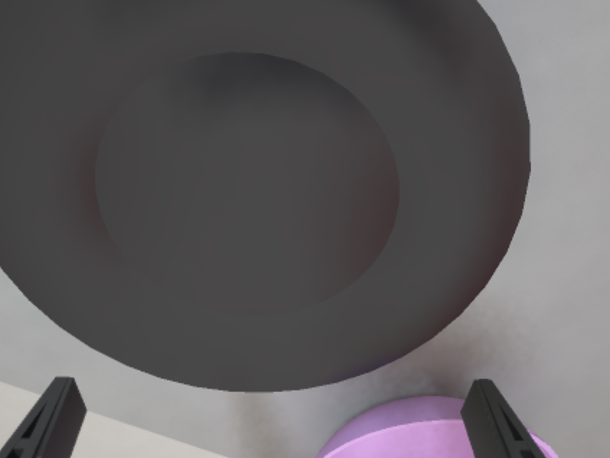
does the plate @ [240, 141] sit further than 10 cm away from the lens Answer: yes
how far apart the plate @ [240, 141] and the spot at pixel [435, 435]
Reply in plain English. Answer: Best guess: 23.6 cm.
From where the camera sits, does the spot at pixel [314, 141] lie nearer than the spot at pixel [527, 247]? Answer: yes
What is the Euclidean distance between the spot at pixel [397, 110] and the spot at pixel [269, 255]? Reply in plain English. Answer: ~8.7 cm
How much more depth does the spot at pixel [435, 435] have than the spot at pixel [269, 255]? Reply in plain English. Answer: It's 8.8 cm deeper.
